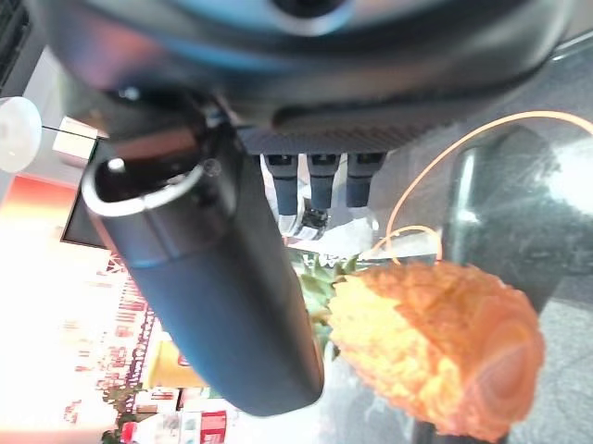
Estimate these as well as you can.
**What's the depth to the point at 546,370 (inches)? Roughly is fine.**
7 in

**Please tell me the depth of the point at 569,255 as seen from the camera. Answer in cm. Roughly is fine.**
18 cm

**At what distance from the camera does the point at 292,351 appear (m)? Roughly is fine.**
0.08 m

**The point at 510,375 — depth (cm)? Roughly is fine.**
14 cm

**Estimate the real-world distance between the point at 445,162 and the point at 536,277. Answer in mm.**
146 mm

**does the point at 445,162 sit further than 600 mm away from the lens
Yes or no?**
no

